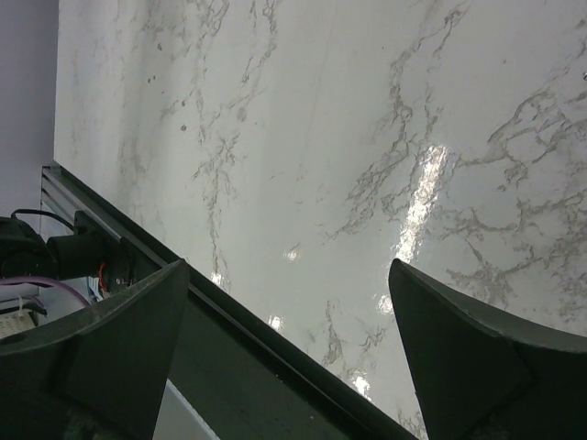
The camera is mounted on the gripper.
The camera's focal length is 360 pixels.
Would you say the surface at (96,398) sits under 2 inches away from the camera?
[A] Yes
[B] No
Answer:
[B] No
Which is at a greater distance from the camera, the surface at (148,84) or the surface at (179,322)?
[A] the surface at (179,322)
[B] the surface at (148,84)
Answer:
[B] the surface at (148,84)
distance from camera to the surface at (205,348)?
[A] 7.0 inches
[B] 14.8 inches
Answer:
[B] 14.8 inches
What's the range from the camera to the surface at (526,140)?
[A] 3.5 inches
[B] 14.5 inches
[C] 7.1 inches
Answer:
[C] 7.1 inches
